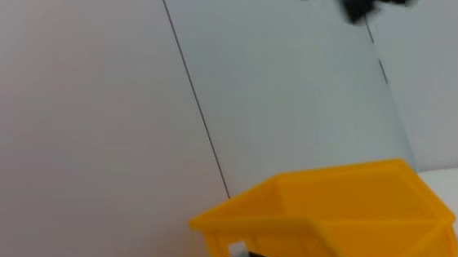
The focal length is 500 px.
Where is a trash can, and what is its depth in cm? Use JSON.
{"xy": [327, 216], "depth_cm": 56.3}
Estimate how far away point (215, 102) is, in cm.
65.6
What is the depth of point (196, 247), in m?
0.59
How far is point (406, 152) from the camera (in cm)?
89.5
